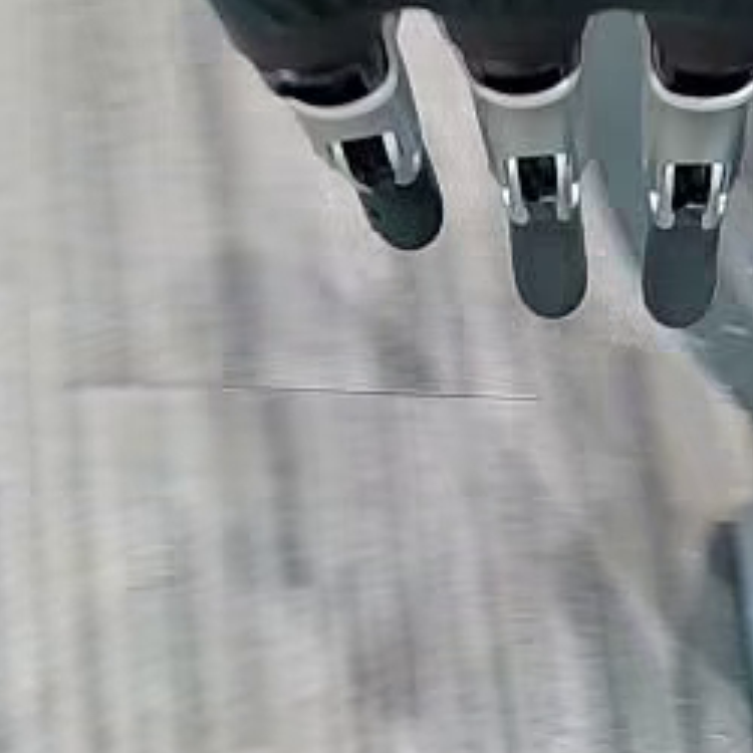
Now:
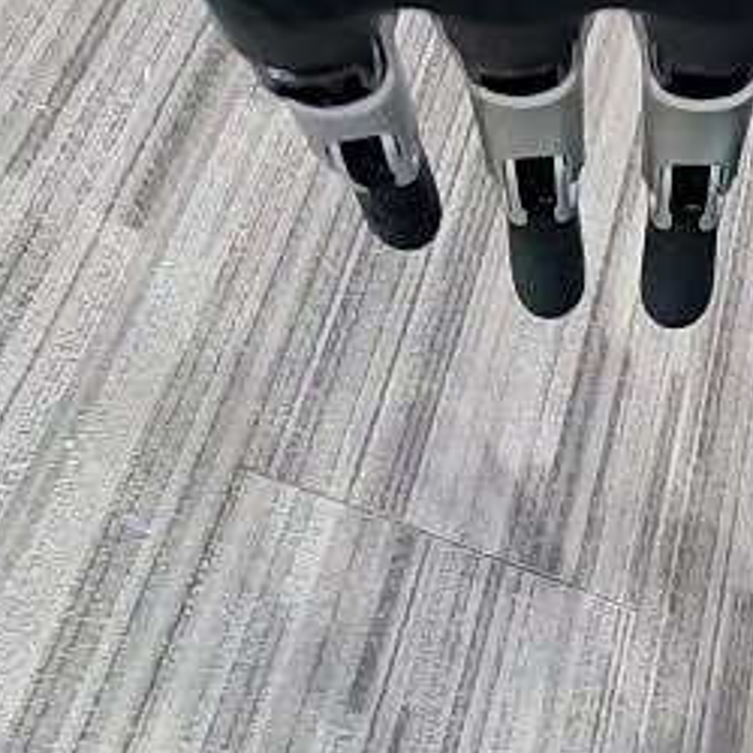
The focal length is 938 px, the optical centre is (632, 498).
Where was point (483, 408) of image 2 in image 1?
[298, 237]
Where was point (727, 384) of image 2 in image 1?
hidden
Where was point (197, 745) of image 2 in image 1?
[160, 664]
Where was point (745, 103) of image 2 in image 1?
on the gripper
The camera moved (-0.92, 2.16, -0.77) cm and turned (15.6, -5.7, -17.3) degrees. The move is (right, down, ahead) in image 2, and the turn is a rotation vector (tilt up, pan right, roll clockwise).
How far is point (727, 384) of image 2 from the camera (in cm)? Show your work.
Match in image 1: hidden, so can't triangulate
Depth ~ 78.2 cm
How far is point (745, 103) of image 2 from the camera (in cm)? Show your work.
Match in image 1: it moves with the camera, so can't triangulate
Depth ~ 13.0 cm
